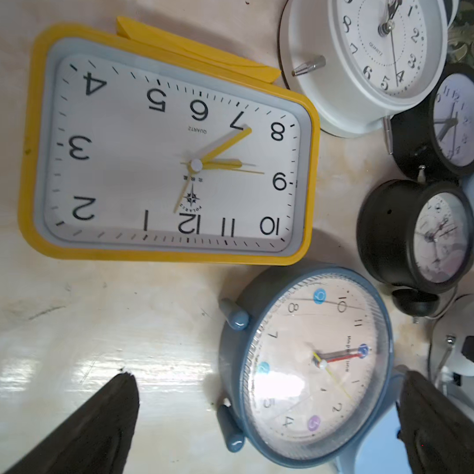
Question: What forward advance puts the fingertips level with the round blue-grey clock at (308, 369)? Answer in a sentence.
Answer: The approach depth from the fingertips to the round blue-grey clock at (308, 369) is about 7.1 cm.

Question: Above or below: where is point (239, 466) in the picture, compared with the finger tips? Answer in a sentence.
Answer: Point (239, 466) appears below the finger tips in the picture.

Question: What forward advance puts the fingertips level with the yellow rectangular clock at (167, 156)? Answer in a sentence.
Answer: The approach depth from the fingertips to the yellow rectangular clock at (167, 156) is about 9.0 cm.

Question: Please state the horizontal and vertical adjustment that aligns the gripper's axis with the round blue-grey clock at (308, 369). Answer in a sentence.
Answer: To line the gripper up with the round blue-grey clock at (308, 369) in its own frame, it should move 3.0 cm to the right and 8.1 cm down.

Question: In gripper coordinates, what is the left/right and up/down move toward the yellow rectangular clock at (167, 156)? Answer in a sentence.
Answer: The sideways and vertical offset from the gripper's axis to the yellow rectangular clock at (167, 156) is 5.0 cm to the left and 4.9 cm up.

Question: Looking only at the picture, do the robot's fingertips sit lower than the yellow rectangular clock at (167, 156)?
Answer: Yes.

